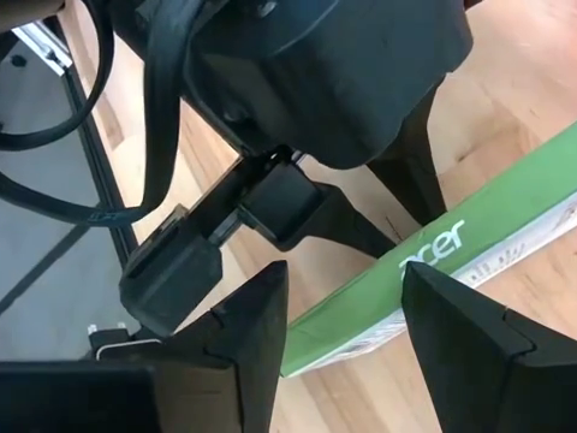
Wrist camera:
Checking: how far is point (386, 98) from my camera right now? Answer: 8 cm
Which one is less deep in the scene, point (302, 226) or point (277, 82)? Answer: Point (277, 82)
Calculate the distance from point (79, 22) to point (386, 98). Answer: 41 cm
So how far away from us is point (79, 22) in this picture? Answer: 38 cm
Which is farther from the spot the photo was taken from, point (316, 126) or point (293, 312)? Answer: Point (293, 312)
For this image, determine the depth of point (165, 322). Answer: 12 cm
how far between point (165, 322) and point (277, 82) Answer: 8 cm
